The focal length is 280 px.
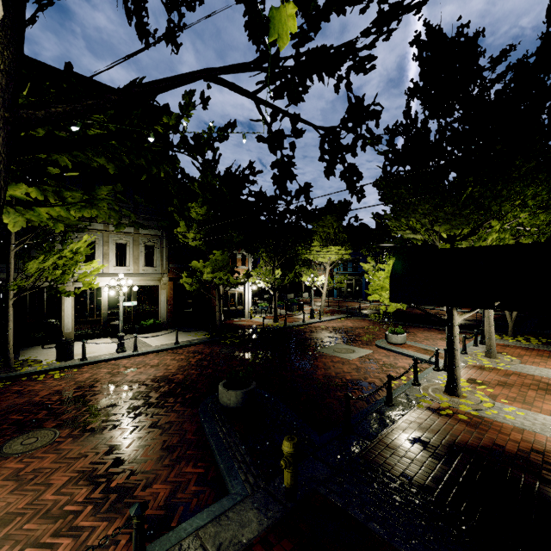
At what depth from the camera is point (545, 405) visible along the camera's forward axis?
25.3ft

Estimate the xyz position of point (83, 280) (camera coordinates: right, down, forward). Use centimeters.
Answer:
(-787, 19, 1132)

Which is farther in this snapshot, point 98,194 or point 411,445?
point 411,445

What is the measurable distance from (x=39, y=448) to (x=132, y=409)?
2.08 metres

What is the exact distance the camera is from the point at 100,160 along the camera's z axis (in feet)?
9.65

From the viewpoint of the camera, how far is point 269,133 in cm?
293

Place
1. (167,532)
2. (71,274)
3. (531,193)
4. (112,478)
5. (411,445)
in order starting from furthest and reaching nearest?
1. (71,274)
2. (531,193)
3. (411,445)
4. (112,478)
5. (167,532)

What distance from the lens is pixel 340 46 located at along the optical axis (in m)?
2.84

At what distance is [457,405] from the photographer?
7621 millimetres

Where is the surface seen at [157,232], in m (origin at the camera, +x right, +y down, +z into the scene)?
(-7.56, -2.74, 17.73)

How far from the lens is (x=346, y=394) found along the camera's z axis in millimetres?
6316

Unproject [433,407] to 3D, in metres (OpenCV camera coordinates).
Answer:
(4.32, 3.62, 7.54)

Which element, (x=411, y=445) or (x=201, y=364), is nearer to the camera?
(x=411, y=445)

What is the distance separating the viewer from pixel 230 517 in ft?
13.4

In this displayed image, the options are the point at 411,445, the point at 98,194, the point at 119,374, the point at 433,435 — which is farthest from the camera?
the point at 119,374

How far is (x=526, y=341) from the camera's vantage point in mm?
15148

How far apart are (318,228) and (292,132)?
20.2 m

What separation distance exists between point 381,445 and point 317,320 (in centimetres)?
1601

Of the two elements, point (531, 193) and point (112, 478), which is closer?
point (112, 478)

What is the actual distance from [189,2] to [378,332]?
1765 centimetres

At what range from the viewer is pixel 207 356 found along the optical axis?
41.5 ft

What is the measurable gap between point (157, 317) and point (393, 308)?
47.9ft

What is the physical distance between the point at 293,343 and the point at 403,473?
1028 centimetres
